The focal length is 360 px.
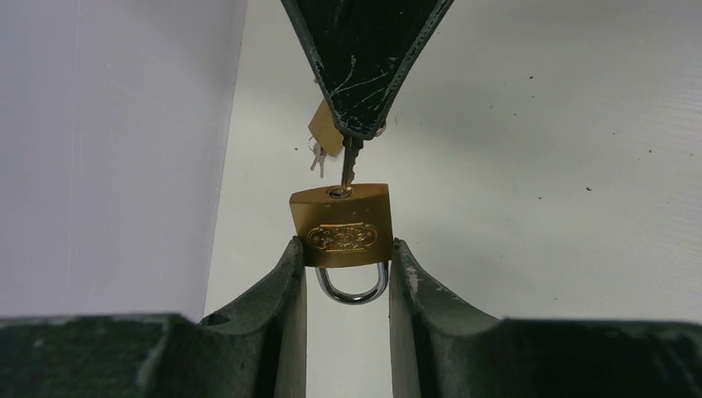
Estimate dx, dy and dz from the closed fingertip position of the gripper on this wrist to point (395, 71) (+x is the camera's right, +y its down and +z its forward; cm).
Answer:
(1.3, -5.6, -4.6)

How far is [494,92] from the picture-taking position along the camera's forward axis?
0.345 m

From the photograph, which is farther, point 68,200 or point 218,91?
point 218,91

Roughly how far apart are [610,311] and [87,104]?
28.44 inches

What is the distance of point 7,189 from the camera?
522mm

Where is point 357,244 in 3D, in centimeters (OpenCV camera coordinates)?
(0.0, 1.6, 13.5)

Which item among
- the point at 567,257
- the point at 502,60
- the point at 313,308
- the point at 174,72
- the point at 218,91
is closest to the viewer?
the point at 313,308

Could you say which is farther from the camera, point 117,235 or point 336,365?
point 117,235

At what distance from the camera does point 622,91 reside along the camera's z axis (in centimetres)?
27.7

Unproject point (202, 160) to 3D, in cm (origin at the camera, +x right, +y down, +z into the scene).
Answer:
(-30.5, -7.9, 70.6)

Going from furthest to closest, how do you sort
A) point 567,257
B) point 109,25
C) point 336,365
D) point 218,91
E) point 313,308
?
point 218,91 → point 109,25 → point 567,257 → point 313,308 → point 336,365

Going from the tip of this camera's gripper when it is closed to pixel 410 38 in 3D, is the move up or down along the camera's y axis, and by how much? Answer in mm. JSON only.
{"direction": "up", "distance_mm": 63}

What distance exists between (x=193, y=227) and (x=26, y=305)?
0.922 ft

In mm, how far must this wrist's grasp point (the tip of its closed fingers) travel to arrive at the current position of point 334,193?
28

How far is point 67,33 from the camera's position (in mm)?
514

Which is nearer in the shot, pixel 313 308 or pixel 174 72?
pixel 313 308

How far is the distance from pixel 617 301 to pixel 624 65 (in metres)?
0.186

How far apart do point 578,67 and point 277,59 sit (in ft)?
1.444

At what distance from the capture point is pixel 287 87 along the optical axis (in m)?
0.564

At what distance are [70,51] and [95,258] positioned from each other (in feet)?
1.117

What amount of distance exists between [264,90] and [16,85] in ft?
1.109

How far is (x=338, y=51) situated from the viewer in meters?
0.100

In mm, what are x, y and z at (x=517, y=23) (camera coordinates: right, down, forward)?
(150, -164, 329)

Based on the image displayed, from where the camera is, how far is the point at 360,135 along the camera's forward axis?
11.9cm

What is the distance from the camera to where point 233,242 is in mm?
687

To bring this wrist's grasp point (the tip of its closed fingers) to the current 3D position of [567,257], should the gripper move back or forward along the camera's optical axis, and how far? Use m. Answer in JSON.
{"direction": "forward", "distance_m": 0.156}

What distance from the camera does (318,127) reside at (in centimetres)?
49.3
